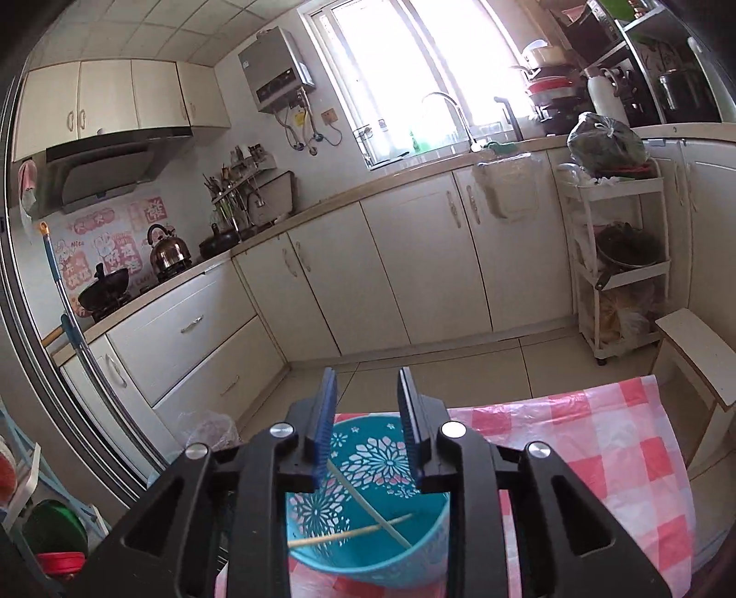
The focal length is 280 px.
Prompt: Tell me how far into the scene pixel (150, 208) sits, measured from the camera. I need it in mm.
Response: Roughly 1321 mm.

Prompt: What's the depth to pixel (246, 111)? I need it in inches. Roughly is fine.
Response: Roughly 56 in.

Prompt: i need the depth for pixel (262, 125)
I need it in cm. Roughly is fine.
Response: Roughly 145 cm.

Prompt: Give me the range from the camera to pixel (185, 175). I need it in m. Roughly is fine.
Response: Roughly 1.56 m.

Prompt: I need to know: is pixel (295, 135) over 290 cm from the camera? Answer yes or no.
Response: No.

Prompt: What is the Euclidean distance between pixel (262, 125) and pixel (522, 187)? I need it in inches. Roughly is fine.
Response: Roughly 62 in.

